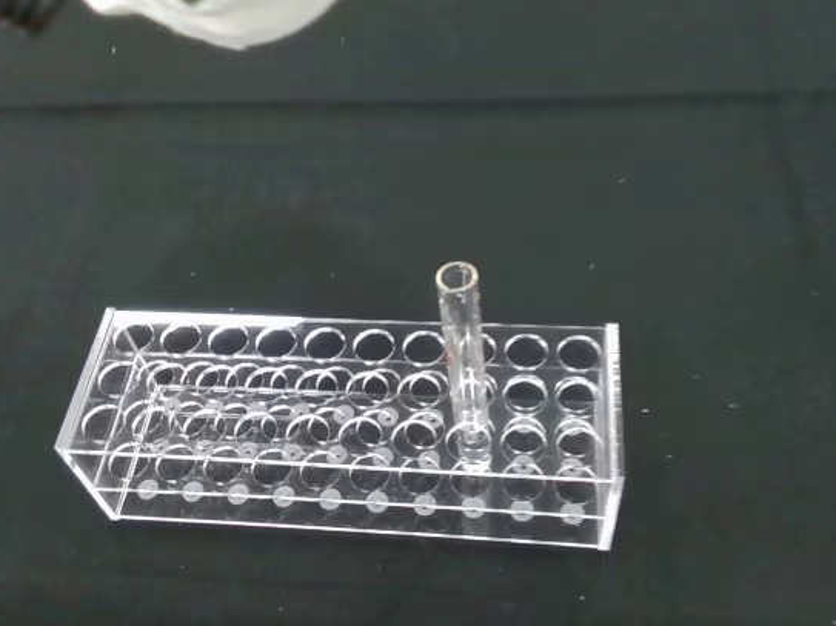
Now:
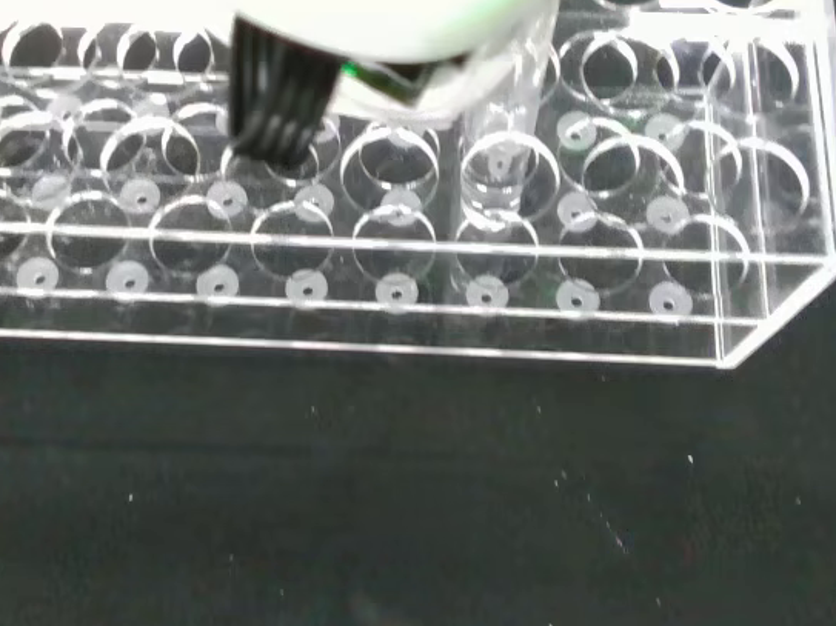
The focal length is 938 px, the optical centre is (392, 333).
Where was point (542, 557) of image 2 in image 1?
out of view
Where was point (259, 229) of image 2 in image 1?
[354, 464]
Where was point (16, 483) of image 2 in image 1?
[221, 599]
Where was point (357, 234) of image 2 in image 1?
[404, 467]
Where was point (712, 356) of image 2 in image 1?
[595, 543]
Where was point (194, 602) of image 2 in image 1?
out of view
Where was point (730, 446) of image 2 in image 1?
[605, 593]
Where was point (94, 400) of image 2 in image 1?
[263, 557]
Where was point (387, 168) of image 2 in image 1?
[420, 439]
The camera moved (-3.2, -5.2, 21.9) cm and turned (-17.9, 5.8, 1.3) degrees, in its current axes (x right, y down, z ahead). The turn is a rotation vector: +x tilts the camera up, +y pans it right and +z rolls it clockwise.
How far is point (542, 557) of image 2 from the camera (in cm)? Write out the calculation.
Match in image 1: out of view, so can't triangulate
Depth ≈ 23.1 cm
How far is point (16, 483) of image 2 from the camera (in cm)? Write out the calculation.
Match in image 1: (221, 599)
Lens distortion: small
Without the rotation = (221, 599) rotated by (17.9, -5.8, -1.3) degrees = (131, 306)
Shift in y = 306 − 483 = -177 px
Pixels from centre = 306 − 333 = -27 px
Depth = (focal length × move down − pixels from centre × move ahead) ÷ shift = (938 × (-5.2) − (-27) × 21.9) ÷ (-177) = (-4877.6 − (-591.3)) ÷ (-177) = -4286.3 ÷ (-177) = 24.2 cm
